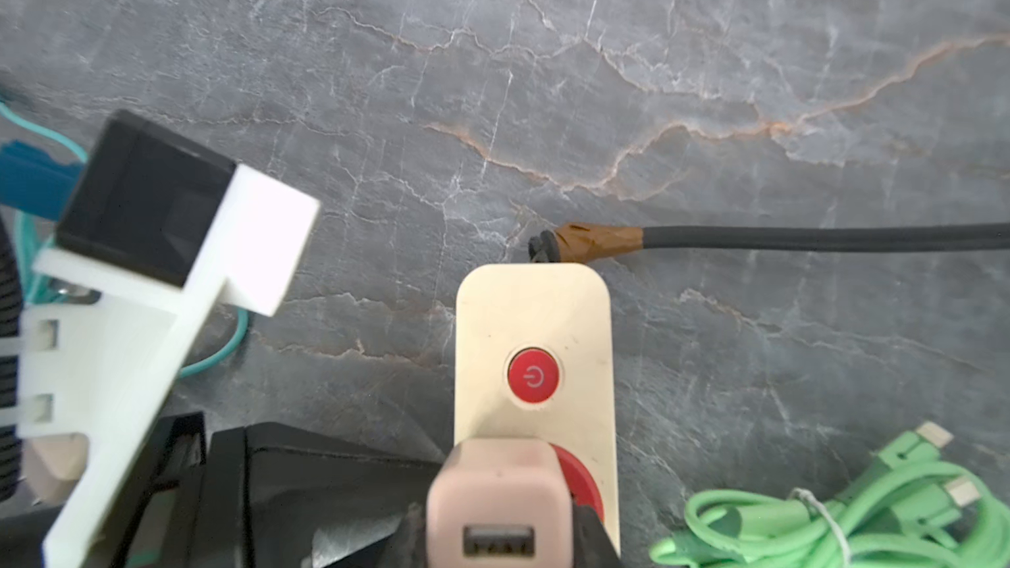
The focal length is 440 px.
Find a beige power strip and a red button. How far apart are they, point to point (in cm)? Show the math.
Beige power strip: at (526, 305), depth ≈ 13.1 cm
Red button: at (534, 368), depth ≈ 12.8 cm
Difference across the image ≈ 1.7 cm
Depth difference = 13.1 − 12.8 = 0.3 cm
Total distance = √(difference across the image² + depth difference²) = √(1.7² + 0.3²) = 1.7 cm
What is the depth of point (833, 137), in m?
0.161
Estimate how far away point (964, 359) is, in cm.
14.4
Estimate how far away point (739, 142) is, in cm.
16.7
